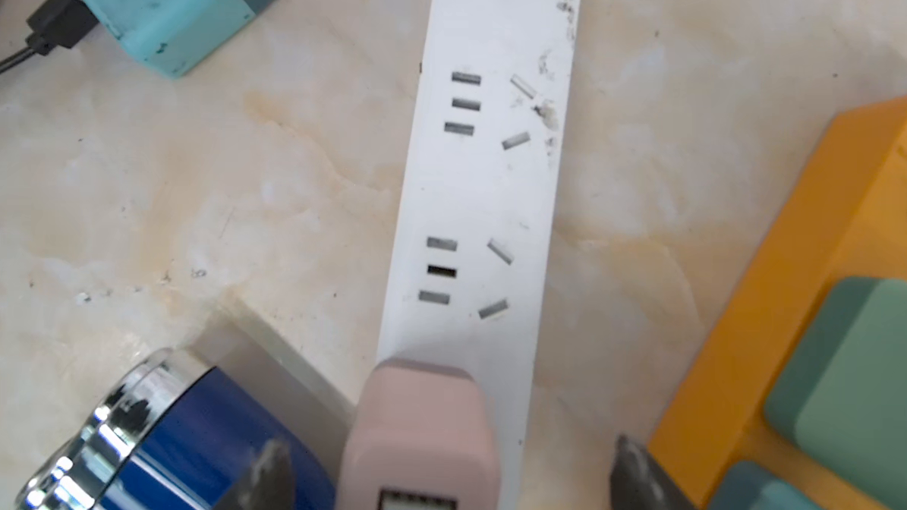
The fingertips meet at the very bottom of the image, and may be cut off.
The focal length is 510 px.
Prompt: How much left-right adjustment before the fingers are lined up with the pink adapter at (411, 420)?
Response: 0.7 cm to the left

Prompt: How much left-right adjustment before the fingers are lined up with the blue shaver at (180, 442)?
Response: 6.3 cm to the left

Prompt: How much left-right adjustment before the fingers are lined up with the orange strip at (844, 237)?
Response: 10.0 cm to the right

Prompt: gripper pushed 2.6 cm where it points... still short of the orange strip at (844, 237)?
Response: Yes

